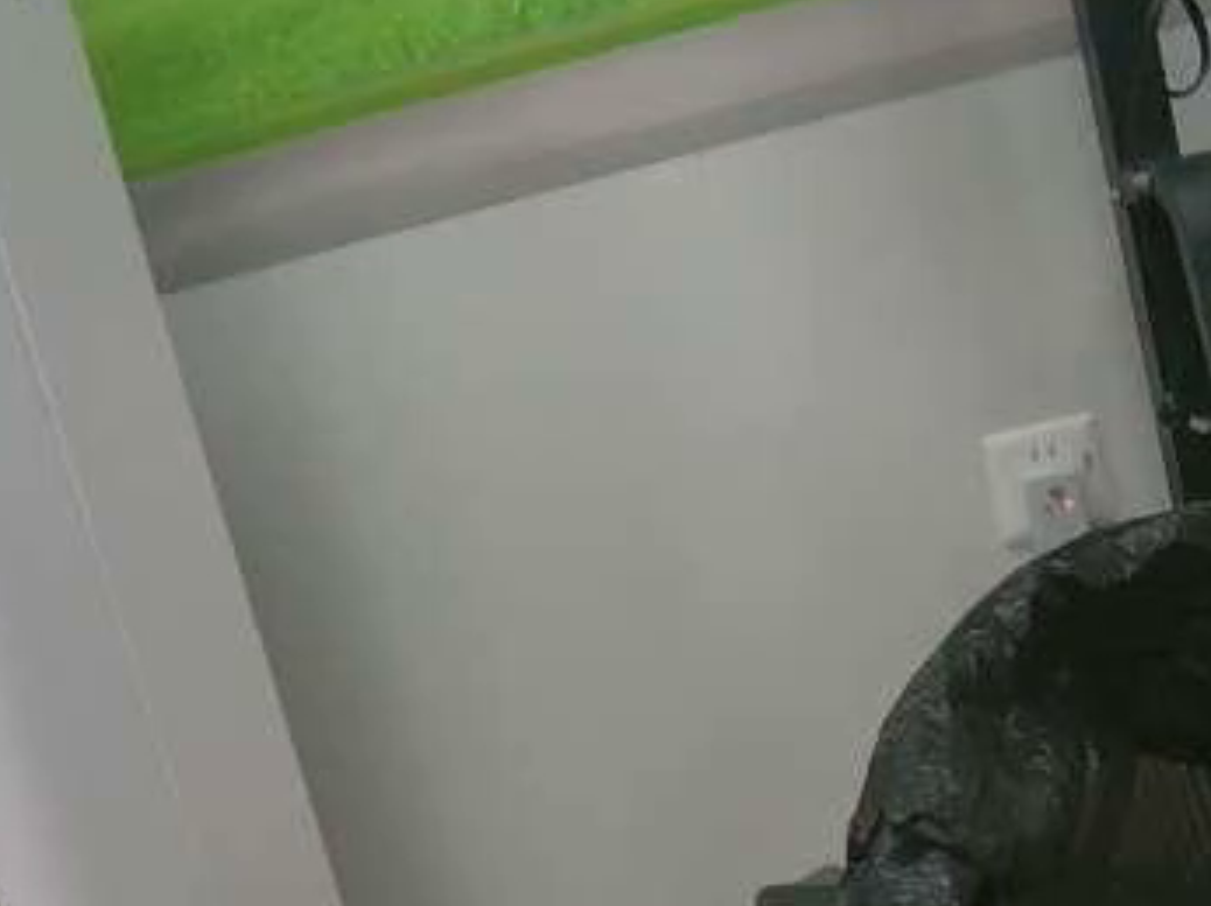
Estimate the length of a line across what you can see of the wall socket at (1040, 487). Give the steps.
Actual size ≈ 8.4 cm
Edge pixels: (993, 496), (1103, 476)
Apparent size = √((1103 - 993)² + (496 - 476)²) = 112 px
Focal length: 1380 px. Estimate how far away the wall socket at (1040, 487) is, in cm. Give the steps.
Depth = focal length · actual size / apparent size = 1380 · 8.4 / 112 = 103.5 cm
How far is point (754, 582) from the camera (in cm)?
107.9
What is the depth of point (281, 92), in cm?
102.5
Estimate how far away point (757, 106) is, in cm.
101.5
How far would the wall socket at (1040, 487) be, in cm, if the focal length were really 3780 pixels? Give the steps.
Depth = focal length · actual size / apparent size = 3780 · 8.4 / 112 = 283.5 cm
